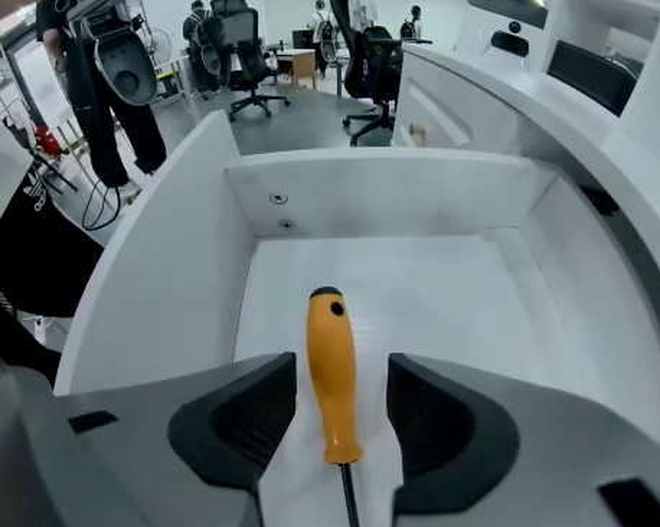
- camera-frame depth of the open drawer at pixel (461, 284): 6.4 inches
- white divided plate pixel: not in frame
